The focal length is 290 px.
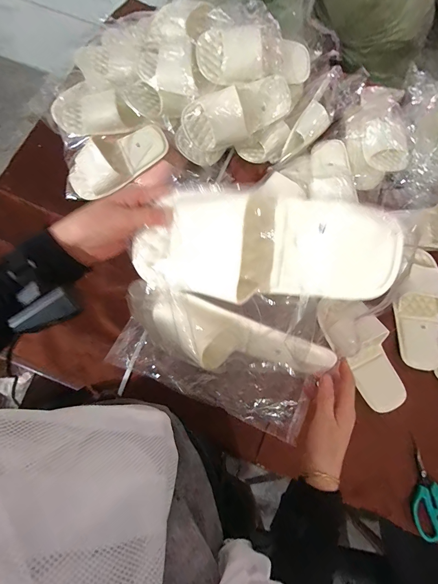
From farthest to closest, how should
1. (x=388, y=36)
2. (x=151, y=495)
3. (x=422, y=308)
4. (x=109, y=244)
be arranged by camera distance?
(x=388, y=36) → (x=422, y=308) → (x=109, y=244) → (x=151, y=495)

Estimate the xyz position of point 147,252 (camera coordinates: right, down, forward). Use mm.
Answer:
(-81, -45, 328)

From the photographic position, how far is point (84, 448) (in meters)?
0.217

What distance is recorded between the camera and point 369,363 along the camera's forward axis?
578 millimetres

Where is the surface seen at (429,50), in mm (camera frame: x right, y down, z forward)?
(1327, -1522, 1806)

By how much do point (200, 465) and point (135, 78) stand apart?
77.2 cm

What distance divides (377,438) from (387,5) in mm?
1810

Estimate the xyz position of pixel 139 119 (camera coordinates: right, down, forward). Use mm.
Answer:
(-170, -370, 614)

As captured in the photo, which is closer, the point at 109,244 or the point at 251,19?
the point at 109,244

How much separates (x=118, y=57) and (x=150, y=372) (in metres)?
0.703

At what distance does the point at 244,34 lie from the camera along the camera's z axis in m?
0.557

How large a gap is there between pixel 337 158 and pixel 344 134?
75 mm

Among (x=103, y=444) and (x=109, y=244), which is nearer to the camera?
(x=103, y=444)

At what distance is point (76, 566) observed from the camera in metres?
0.159

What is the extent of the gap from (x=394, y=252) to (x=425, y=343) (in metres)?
0.434

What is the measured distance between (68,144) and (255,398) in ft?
2.089

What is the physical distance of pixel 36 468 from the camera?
0.623 feet

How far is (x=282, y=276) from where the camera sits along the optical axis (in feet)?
0.977

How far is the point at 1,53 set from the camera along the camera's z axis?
191.8 centimetres

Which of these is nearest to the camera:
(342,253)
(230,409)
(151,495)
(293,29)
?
(151,495)

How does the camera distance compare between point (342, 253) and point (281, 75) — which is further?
point (281, 75)

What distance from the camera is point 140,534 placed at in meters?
0.187

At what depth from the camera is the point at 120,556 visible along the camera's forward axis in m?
0.173
